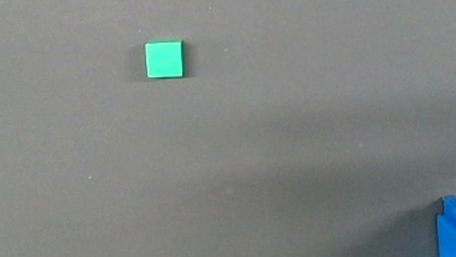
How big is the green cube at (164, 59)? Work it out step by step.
Actual span: about 3.8 cm
Edges: (164, 41), (164, 77)
Span in pixels = 77 - 41 = 36 px
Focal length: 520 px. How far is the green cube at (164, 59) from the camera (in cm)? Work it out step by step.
Depth = focal length * actual span / span in pixels = 520 * 3.8 / 36 = 54.9 cm
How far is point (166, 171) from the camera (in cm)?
59.0
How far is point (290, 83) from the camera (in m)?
0.568
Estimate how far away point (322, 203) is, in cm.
59.4
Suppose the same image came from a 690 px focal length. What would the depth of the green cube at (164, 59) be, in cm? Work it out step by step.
Depth = focal length * actual span / span in pixels = 690 * 3.8 / 36 = 72.8 cm
